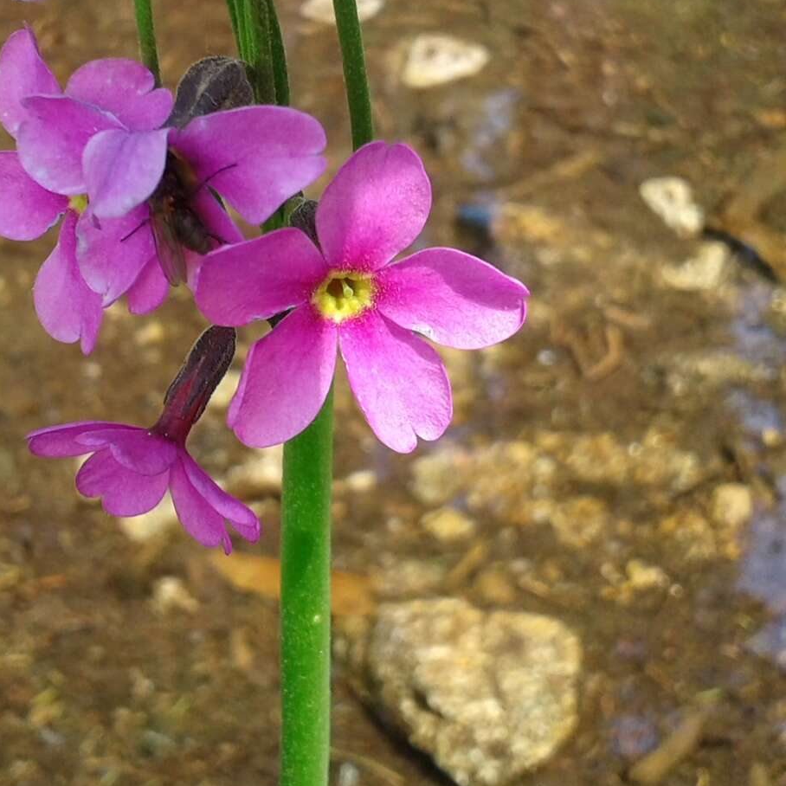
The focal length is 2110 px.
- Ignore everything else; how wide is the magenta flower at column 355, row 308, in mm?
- Around 26 mm
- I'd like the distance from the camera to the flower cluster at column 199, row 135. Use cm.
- Around 19.0 cm
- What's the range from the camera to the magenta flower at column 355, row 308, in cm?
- Around 20.5 cm
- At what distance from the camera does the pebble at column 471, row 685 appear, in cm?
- Around 39.0 cm
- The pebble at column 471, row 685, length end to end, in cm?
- Around 4.5 cm
